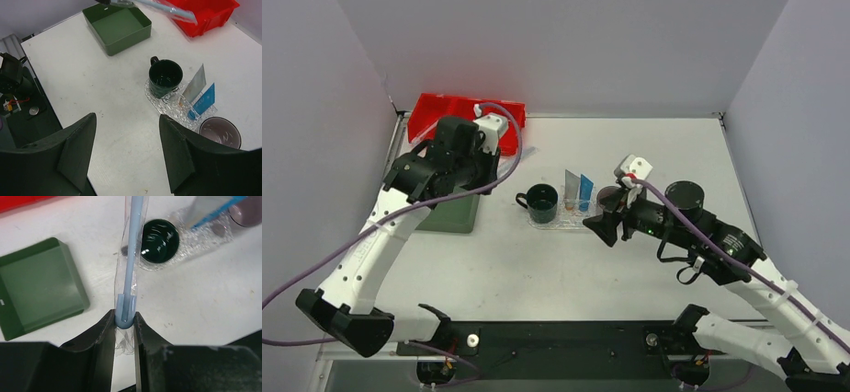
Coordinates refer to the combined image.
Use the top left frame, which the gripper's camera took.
Query: Under 11 centimetres from my fingertips to the white-grey toothpaste at pixel column 194, row 84?
A: Yes B: No
Result: B
Query: If the gripper were to line up with the blue toothpaste at pixel column 203, row 102, would it shift left or right?
A: left B: right
Result: B
Query: Looking at the gripper, is the dark purplish cup at pixel column 220, row 133 off to its left or its right?
A: left B: right
Result: B
Query: if the hand moves 30 centimetres straight ahead, does it still fall short of the blue toothpaste at pixel column 203, row 102
A: No B: Yes
Result: A
Query: Given the gripper's current pointing direction, how far ahead of the fingertips is the dark purplish cup at pixel column 220, row 133?
A: 11.0 centimetres B: 5.8 centimetres C: 3.0 centimetres
Result: A
